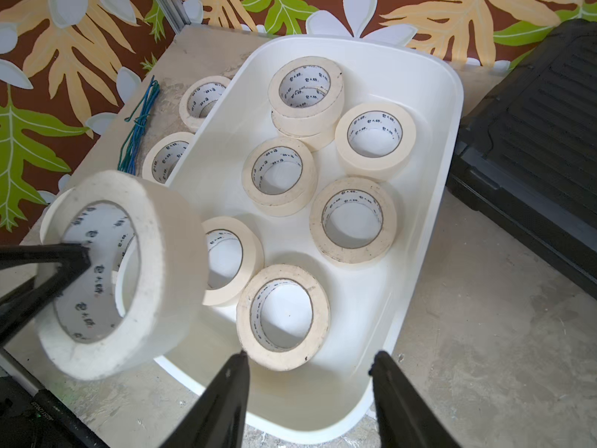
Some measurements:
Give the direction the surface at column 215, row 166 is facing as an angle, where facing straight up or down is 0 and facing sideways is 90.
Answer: ~79°
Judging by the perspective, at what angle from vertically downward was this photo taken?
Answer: ~24°
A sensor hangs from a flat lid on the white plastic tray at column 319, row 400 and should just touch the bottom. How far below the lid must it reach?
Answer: ~9 centimeters
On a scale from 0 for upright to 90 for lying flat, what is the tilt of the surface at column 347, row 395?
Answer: ~9°
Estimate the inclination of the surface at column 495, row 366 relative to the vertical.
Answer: ~90°
